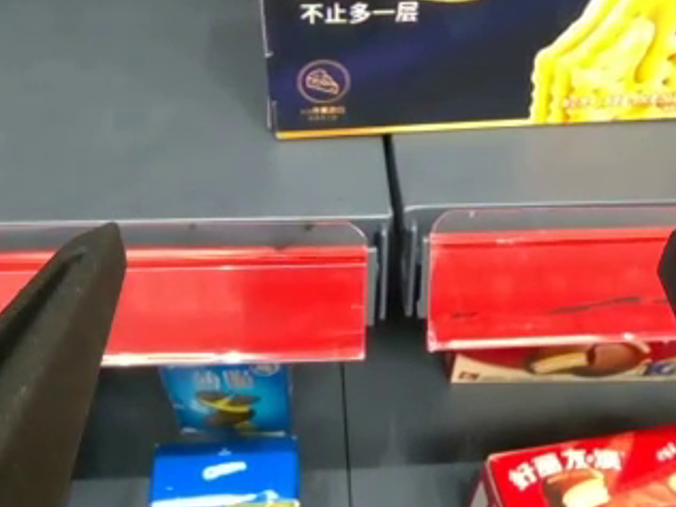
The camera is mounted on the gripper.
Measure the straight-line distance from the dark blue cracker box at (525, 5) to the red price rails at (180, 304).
14.0 centimeters
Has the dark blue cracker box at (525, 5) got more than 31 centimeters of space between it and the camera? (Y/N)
N
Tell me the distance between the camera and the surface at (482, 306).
22.1 centimeters
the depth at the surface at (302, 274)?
21.1 centimeters
